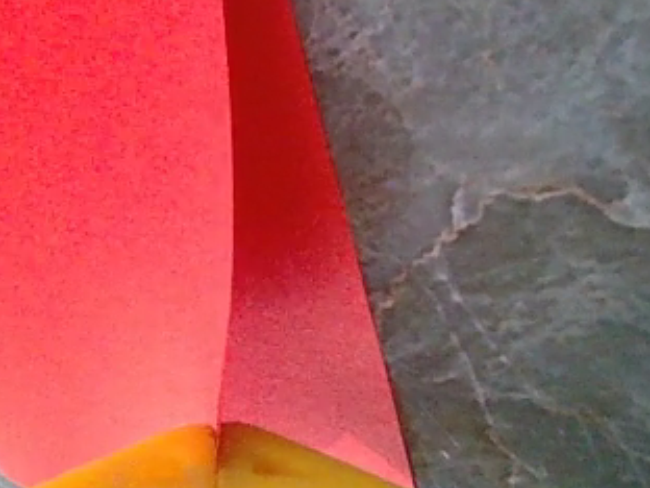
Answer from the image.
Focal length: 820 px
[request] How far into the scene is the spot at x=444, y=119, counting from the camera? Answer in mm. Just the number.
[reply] 76
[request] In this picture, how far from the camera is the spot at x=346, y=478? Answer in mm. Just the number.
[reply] 80
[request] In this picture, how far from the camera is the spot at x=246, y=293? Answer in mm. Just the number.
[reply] 101
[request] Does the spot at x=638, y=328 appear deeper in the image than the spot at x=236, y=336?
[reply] no
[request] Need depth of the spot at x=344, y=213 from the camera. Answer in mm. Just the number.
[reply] 88
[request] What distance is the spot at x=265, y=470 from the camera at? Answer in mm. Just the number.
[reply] 82
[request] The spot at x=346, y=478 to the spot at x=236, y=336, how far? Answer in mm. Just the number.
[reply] 31
